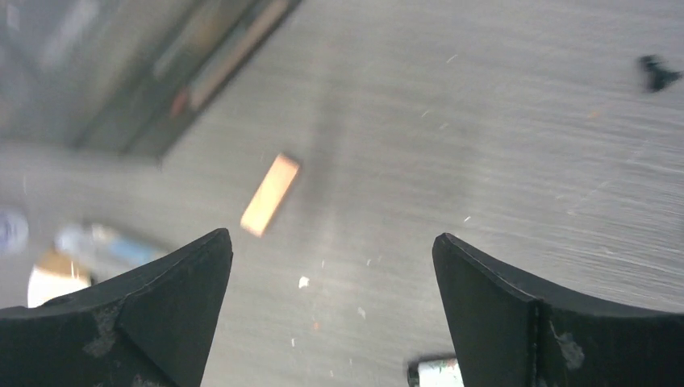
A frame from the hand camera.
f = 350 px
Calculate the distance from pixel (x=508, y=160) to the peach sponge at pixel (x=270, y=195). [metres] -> 0.229 m
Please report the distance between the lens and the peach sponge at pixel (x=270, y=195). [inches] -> 13.2 in
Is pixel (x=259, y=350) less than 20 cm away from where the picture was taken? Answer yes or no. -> no
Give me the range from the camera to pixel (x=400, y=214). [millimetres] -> 340 mm
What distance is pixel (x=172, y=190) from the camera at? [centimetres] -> 35.8 cm
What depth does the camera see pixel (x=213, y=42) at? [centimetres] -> 34.9 cm
